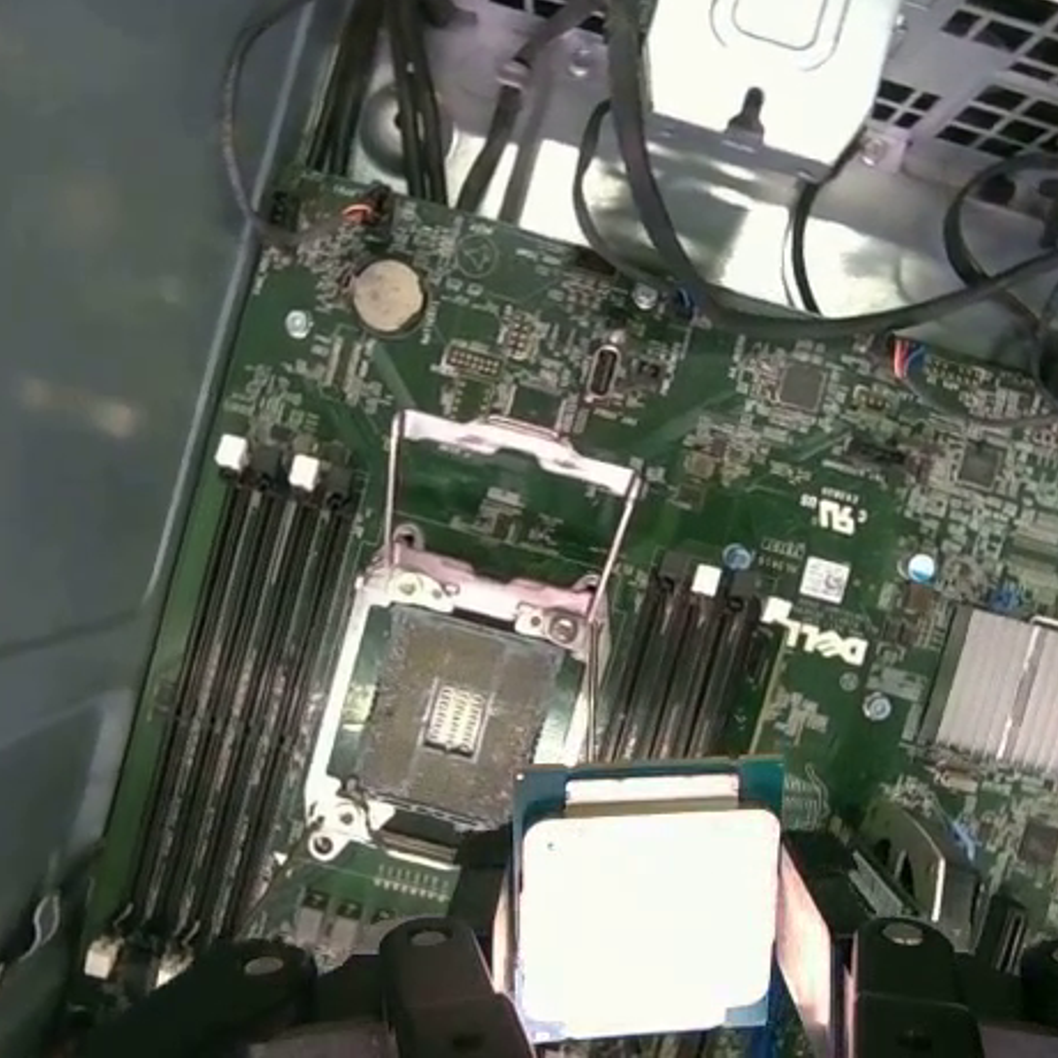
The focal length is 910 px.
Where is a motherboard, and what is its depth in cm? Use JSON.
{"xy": [877, 438], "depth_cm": 27.3}
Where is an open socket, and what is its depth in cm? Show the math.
Pixel: (454, 714)
Edges: (424, 858), (524, 424)
Apparent size = √((524 − 424)² + (858 − 424)²) = 445 px
Real size ≈ 13.3 cm
Distance = focal length × real size / apparent size = 910 × 13.3 / 445 = 27.2 cm
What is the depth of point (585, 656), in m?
0.270
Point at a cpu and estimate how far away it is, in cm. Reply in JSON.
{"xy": [647, 916], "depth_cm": 14.3}
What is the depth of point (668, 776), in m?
0.144
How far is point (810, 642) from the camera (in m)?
0.275
